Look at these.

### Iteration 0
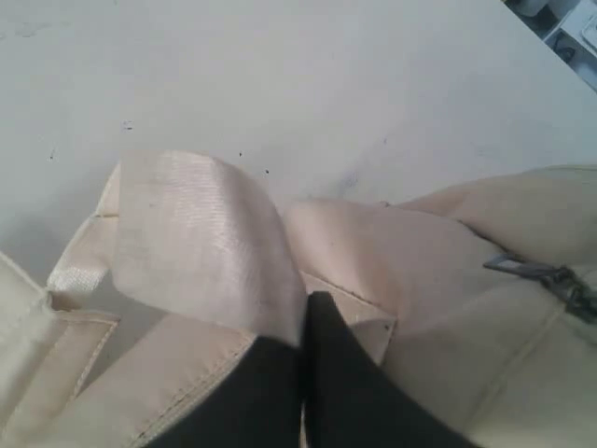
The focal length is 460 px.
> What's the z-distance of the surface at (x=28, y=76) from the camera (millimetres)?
333
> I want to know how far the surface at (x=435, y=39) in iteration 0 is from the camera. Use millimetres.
522
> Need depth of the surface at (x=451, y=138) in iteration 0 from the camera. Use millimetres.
452

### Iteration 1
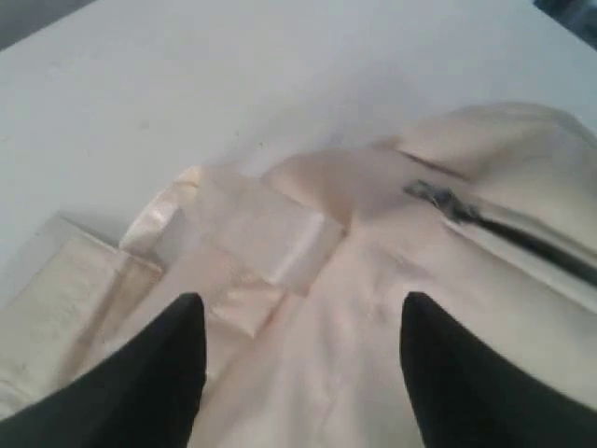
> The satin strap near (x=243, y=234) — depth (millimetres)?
268
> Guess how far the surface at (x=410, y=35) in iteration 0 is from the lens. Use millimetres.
509
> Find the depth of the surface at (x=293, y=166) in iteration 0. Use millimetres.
374
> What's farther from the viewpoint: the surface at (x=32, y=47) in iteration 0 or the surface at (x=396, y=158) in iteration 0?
surface at (x=396, y=158) in iteration 0
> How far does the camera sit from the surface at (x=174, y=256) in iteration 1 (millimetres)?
352
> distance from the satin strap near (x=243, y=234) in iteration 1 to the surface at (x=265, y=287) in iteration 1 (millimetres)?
34
